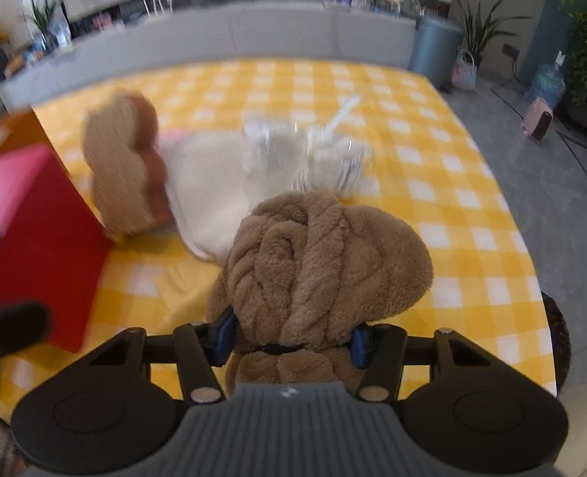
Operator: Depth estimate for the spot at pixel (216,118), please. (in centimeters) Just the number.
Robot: 32.8
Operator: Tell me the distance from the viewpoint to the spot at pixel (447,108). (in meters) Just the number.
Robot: 0.380
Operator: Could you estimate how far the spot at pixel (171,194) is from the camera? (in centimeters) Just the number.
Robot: 22.1
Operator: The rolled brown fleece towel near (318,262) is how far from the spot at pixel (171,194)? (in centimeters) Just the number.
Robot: 16.7
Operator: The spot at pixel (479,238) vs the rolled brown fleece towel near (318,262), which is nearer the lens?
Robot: rolled brown fleece towel near (318,262)
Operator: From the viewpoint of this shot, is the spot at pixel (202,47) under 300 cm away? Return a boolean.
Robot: True
